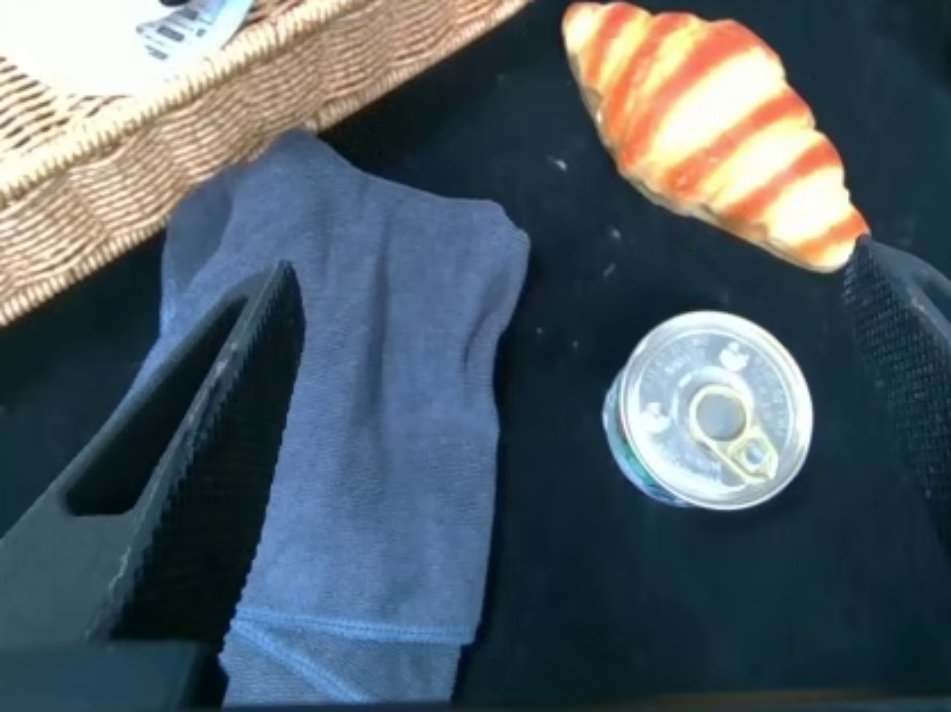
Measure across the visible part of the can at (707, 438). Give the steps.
Real size ≈ 6.6 cm
Opposite edges: (707, 312), (707, 508)
Size in pixels = 508 - 312 = 196 px
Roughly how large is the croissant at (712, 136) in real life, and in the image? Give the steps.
Real size ≈ 12.2 cm
Opposite edges: (633, 7), (791, 263)
Size in pixels = √((791 - 633)² + (263 - 7)²) = 301 px
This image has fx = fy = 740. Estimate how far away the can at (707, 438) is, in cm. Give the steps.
Distance from the camera = focal length · real size / size in pixels = 740 · 6.6 / 196 = 24.9 cm
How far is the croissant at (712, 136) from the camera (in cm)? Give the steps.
Distance from the camera = focal length · real size / size in pixels = 740 · 12.2 / 301 = 30.0 cm
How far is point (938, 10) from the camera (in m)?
0.36
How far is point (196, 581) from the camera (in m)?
0.08
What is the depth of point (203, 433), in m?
0.09
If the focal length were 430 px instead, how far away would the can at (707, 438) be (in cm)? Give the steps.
Distance from the camera = focal length · real size / size in pixels = 430 · 6.6 / 196 = 14.5 cm
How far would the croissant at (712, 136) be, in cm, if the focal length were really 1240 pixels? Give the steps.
Distance from the camera = focal length · real size / size in pixels = 1240 · 12.2 / 301 = 50.3 cm
